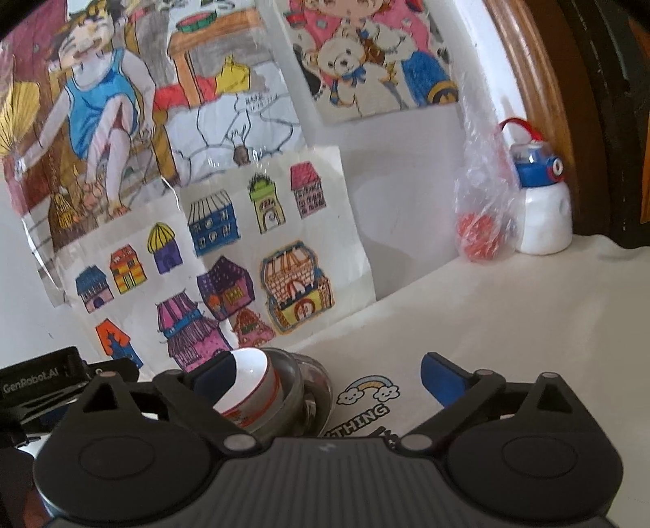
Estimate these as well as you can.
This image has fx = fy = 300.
> Give a pixel on the blue cap, and its distance along the optical axis in m. Format: JSON
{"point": [535, 176], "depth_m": 0.312}
> Does this frame include the metal bowls? Format: JSON
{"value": true}
